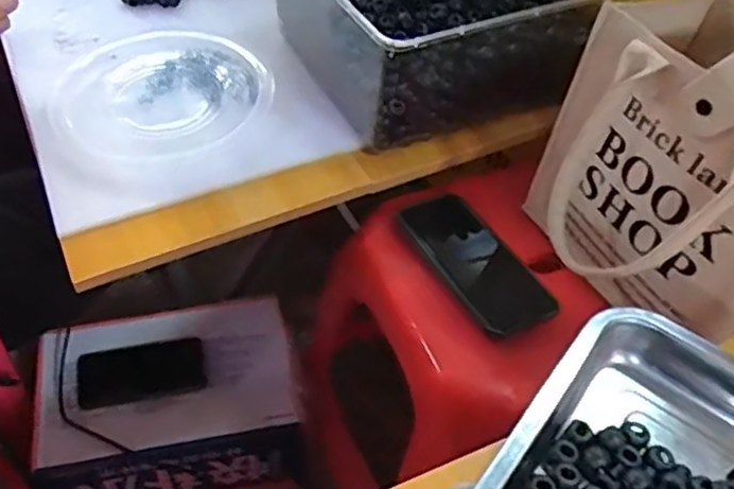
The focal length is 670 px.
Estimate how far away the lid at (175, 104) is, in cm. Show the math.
Endpoints: (51, 125), (265, 67)
True span ~ 24.4 cm
Apparent span = sqrt((265 - 51)**2 + (125 - 67)**2) = 222 px
Distance from the camera = focal length * true span / apparent span = 670 * 24.4 / 222 = 73.6 cm
